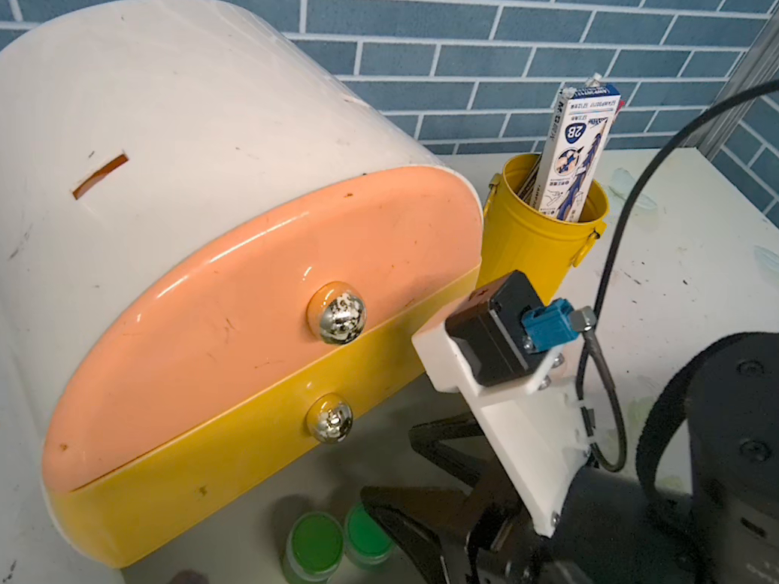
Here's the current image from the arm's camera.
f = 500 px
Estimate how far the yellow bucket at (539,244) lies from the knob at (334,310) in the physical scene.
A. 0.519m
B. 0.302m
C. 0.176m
B
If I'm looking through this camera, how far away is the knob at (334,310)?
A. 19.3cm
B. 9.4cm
A
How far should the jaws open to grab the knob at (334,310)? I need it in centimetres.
2.3cm
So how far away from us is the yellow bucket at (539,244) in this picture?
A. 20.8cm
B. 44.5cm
B
